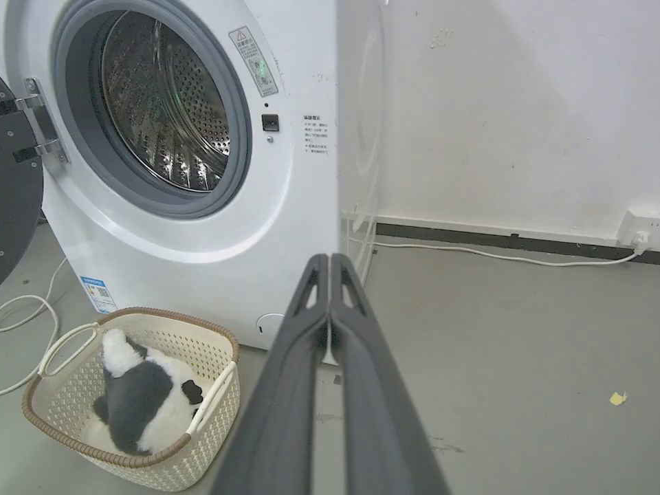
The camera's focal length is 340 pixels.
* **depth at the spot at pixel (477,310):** 80.6 centimeters.
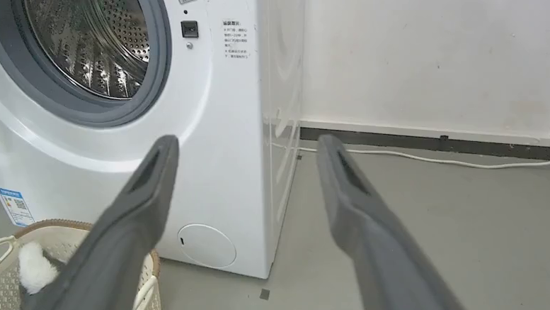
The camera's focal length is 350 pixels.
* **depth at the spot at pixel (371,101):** 99.0 centimeters.
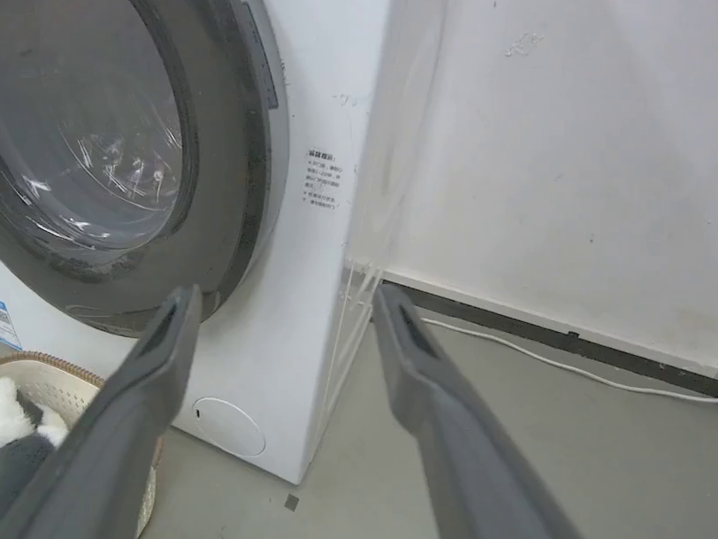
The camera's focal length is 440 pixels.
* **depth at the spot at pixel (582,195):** 83.8 centimeters.
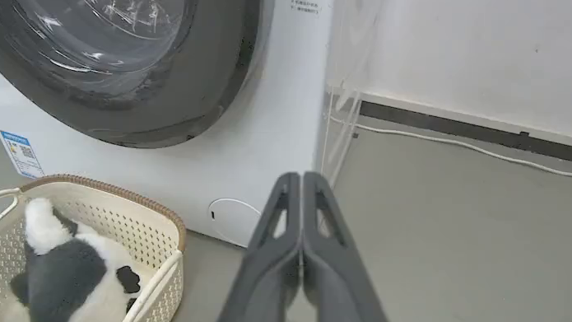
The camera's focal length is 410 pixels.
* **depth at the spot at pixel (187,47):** 44.1 centimeters.
